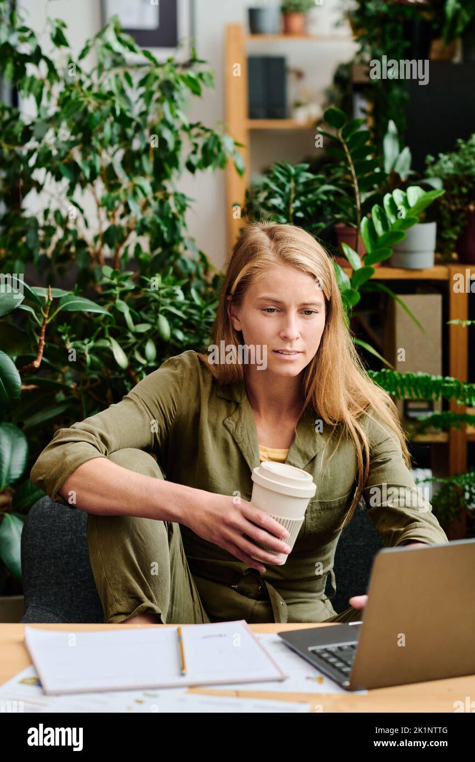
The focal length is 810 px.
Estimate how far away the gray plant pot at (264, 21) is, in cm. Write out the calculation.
Edge pixels: (248, 20), (280, 20)
True size ≈ 16.8 cm
Size in the image = 280 - 248 = 32 px
Distance from the camera = focal length * true size / size in the image = 810 * 16.8 / 32 = 425.2 cm
